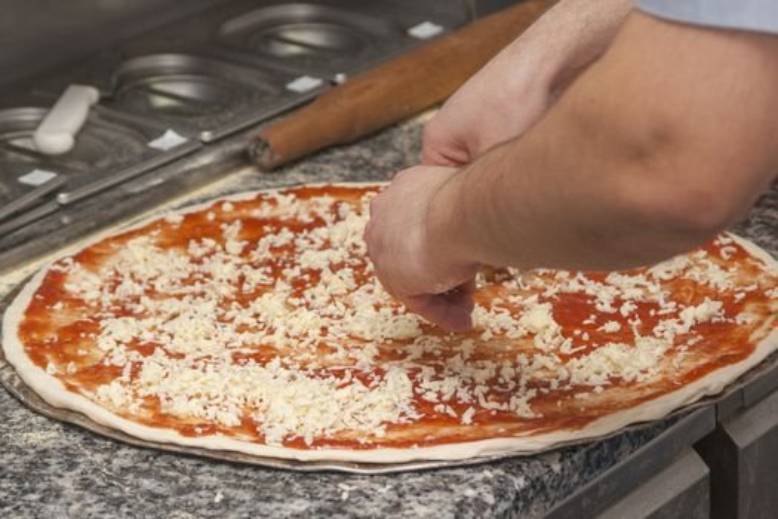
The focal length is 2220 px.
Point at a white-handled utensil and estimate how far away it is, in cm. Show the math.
Pixel: (65, 120)
Edge pixels: (42, 151), (89, 86)
Size in pixels = √((89 - 42)² + (151 - 86)²) = 80 px
Actual size ≈ 8.5 cm
Depth = focal length × actual size / size in pixels = 2220 × 8.5 / 80 = 235.9 cm
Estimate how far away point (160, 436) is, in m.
1.80
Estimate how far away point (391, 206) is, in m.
1.73
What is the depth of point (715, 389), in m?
1.84
